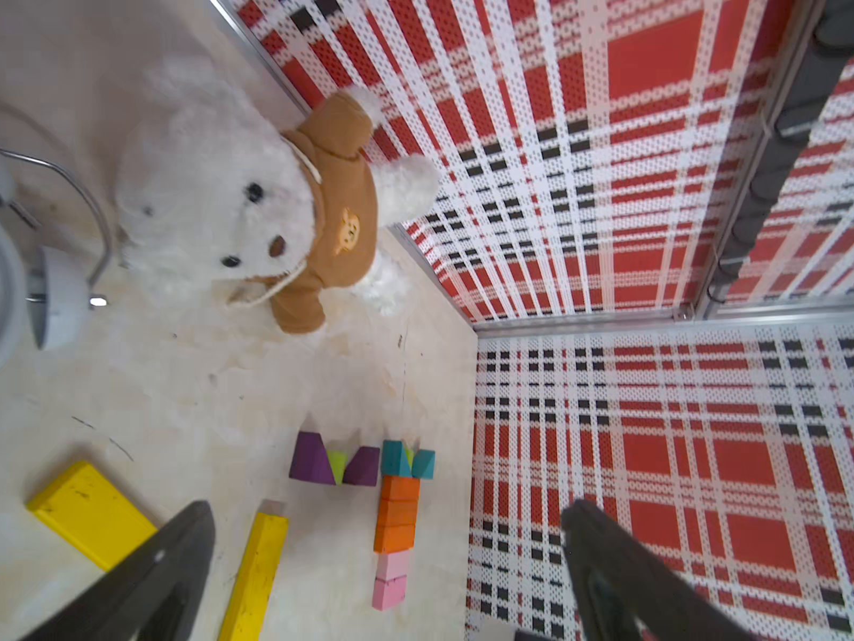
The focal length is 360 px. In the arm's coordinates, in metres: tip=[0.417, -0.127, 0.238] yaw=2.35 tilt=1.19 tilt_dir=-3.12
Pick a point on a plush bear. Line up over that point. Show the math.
Plush bear: pixel (241, 203)
Spot straight below the gripper: (54, 471)
Error right in the picture ≈ 0.033 m
Error up in the picture ≈ 0.146 m
Picture right, in the arm's axes = (cos(yaw), sin(yaw)) = (cos(2.35), sin(2.35)) = (-0.703, 0.711)
Picture up, in the arm's axes = (-sin(yaw), cos(yaw)) = (-0.711, -0.703)
Move = error right · picture right + error up · picture up = 0.033 · (-0.703, 0.711) + 0.146 · (-0.711, -0.703) = (-0.127, -0.079) m
Target = tip + move = (0.417, -0.127) + (-0.127, -0.079) = (0.290, -0.206) m
Distance to move = √((-0.127)² + (-0.079)²) = 0.150 m
Lined up before moving (within 0.02 m)? 0.150 ≥ 0.02, so no
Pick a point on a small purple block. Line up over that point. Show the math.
Small purple block: pixel (362, 468)
Spot straight below the gripper: (54, 471)
Error right in the picture ≈ 0.286 m
Error up in the picture ≈ -0.024 m
Picture right, in the arm's axes = (cos(yaw), sin(yaw)) = (cos(2.35), sin(2.35)) = (-0.703, 0.711)
Picture up, in the arm's axes = (-sin(yaw), cos(yaw)) = (-0.711, -0.703)
Move = error right · picture right + error up · picture up = 0.286 · (-0.703, 0.711) + (-0.024) · (-0.711, -0.703) = (-0.184, 0.220) m
Target = tip + move = (0.417, -0.127) + (-0.184, 0.220) = (0.233, 0.093) m
Distance to move = √((-0.184)² + 0.220²) = 0.287 m
Lined up before moving (within 0.02 m)? 0.287 ≥ 0.02, so no
